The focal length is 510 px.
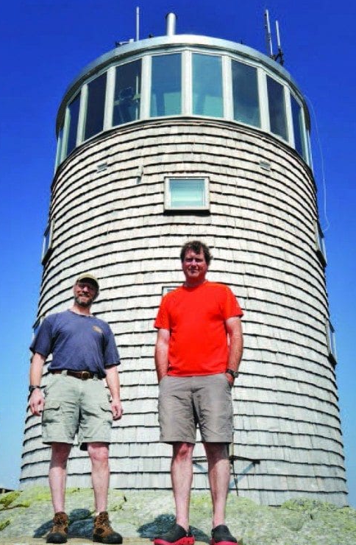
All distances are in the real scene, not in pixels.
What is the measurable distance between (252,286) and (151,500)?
10.9 feet

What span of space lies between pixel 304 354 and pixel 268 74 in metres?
5.30

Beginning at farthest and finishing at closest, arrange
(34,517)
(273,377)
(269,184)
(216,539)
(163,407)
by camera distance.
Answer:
(269,184) → (273,377) → (34,517) → (163,407) → (216,539)

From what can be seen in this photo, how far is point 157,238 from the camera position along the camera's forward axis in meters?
7.39

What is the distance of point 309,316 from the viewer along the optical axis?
782 cm

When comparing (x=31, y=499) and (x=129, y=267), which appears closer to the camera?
(x=31, y=499)

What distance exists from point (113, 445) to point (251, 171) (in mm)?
4652

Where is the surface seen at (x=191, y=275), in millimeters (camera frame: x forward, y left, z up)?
(3339, -90, -22)

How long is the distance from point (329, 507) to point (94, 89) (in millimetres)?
7924

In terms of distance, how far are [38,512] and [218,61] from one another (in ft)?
25.1

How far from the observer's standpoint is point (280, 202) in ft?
27.0

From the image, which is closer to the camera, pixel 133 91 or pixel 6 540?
pixel 6 540

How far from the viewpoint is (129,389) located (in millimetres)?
6493

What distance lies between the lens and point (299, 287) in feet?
25.6

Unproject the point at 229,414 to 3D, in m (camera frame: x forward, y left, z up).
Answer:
(2.94, -0.30, -0.83)

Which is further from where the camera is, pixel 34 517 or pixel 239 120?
pixel 239 120

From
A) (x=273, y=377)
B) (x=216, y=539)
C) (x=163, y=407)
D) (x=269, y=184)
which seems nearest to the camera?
(x=216, y=539)

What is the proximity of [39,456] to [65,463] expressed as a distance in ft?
13.2

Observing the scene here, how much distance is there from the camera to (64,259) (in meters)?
8.19

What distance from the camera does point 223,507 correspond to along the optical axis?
2.75 meters

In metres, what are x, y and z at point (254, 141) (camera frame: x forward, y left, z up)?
(8.43, -1.27, 2.17)

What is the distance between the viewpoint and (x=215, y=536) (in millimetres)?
2575

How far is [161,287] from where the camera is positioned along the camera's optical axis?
7.01 metres
